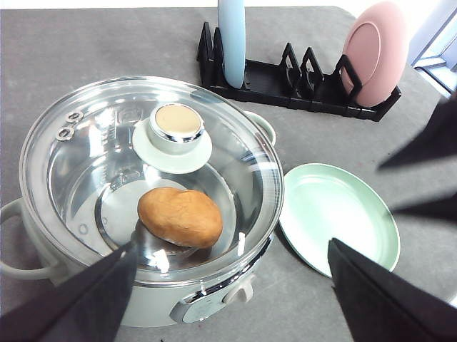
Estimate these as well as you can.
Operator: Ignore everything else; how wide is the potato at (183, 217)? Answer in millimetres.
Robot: 58 millimetres
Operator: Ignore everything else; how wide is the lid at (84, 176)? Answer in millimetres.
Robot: 239 millimetres
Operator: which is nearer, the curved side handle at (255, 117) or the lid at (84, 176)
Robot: the lid
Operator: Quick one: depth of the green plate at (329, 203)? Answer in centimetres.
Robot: 54 centimetres
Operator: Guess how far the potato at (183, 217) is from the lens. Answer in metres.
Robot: 0.33 metres
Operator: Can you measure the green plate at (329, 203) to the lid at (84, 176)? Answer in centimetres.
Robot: 37 centimetres
